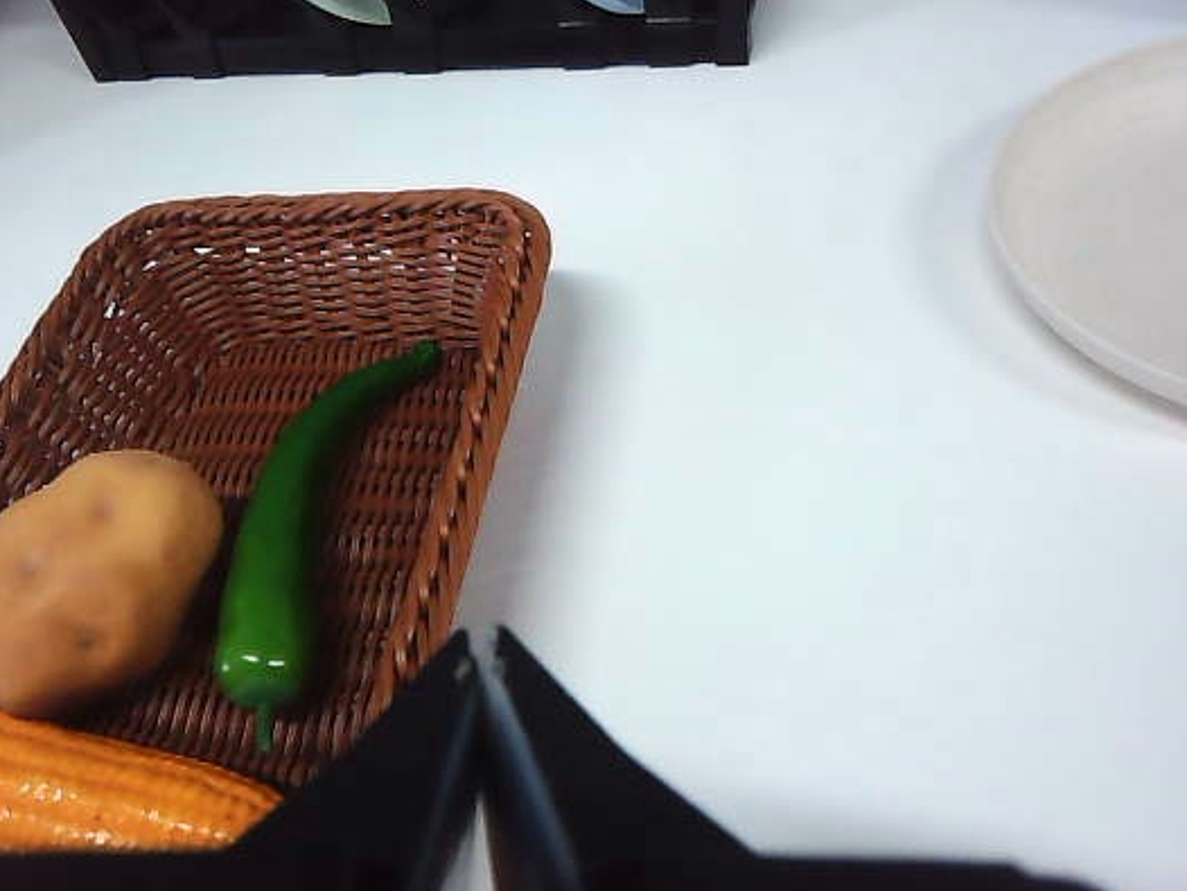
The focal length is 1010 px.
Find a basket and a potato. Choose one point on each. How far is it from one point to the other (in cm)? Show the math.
Basket: at (201, 321), depth ≈ 44.2 cm
Potato: at (75, 585), depth ≈ 30.6 cm
Offset across the image ≈ 9.8 cm
Depth offset = 44.2 - 30.6 = 13.6 cm
Total distance = √(offset across the image² + depth offset²) = √(9.8² + 13.6²) = 16.8 cm
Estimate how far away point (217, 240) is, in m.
0.43
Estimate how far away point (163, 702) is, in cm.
33.9
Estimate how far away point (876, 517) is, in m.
0.34
